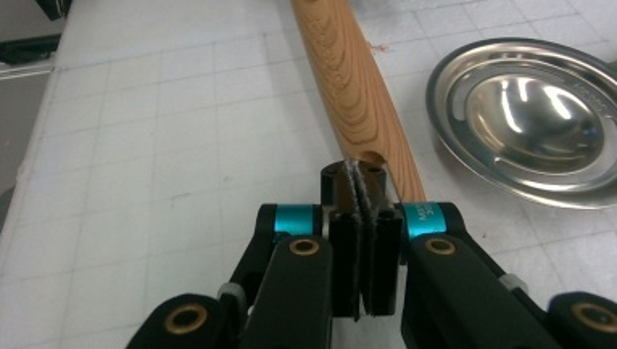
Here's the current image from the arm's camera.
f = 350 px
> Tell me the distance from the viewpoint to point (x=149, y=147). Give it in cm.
Approximately 13.4 centimetres.
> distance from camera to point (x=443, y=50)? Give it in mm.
Approximately 151 millimetres.
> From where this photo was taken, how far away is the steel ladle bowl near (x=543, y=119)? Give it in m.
Approximately 0.114 metres.
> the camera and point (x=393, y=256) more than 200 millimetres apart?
No.
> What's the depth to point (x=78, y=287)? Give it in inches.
Approximately 4.2 inches.
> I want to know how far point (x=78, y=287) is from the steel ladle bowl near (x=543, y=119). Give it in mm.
Approximately 157 millimetres.
